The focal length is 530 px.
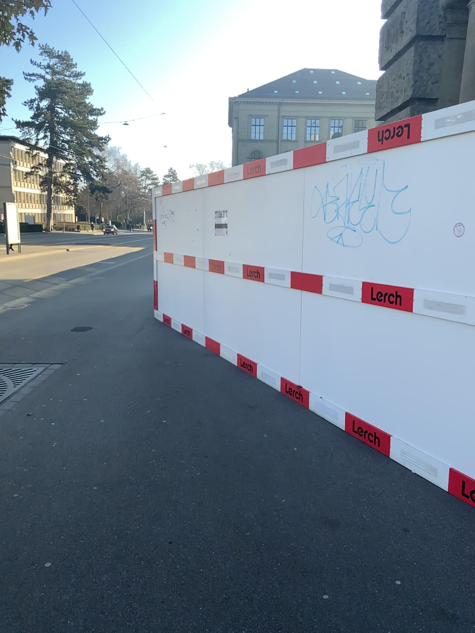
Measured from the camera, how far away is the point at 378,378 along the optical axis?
357 cm

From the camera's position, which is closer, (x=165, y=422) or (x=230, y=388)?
(x=165, y=422)

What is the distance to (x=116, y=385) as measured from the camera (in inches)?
191

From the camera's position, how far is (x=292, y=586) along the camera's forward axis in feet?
7.25

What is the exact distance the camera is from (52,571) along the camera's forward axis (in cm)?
232

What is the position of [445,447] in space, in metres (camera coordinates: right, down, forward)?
(1.19, 0.78, 2.99)

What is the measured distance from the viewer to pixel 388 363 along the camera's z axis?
3.46 meters

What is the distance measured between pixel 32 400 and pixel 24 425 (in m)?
0.53

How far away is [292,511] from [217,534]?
45 centimetres

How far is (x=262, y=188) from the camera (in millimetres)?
4891

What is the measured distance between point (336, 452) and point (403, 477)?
1.60 ft

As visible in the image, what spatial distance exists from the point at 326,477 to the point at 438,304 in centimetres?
123

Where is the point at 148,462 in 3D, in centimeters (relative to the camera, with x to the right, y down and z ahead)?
(-57, 99, 342)

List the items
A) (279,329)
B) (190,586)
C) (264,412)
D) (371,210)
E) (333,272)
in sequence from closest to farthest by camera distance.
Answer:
(190,586)
(371,210)
(333,272)
(264,412)
(279,329)

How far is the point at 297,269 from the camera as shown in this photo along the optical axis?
4.47 meters

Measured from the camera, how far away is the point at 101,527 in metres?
2.67

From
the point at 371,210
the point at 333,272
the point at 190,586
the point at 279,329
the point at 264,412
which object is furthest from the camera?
the point at 279,329

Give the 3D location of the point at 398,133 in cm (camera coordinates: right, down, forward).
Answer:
(98, -107, 319)

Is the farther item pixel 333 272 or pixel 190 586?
pixel 333 272

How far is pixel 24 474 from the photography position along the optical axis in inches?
129

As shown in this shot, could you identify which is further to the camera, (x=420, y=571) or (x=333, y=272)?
(x=333, y=272)

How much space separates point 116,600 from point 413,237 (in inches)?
96.7

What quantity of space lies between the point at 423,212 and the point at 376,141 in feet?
2.12
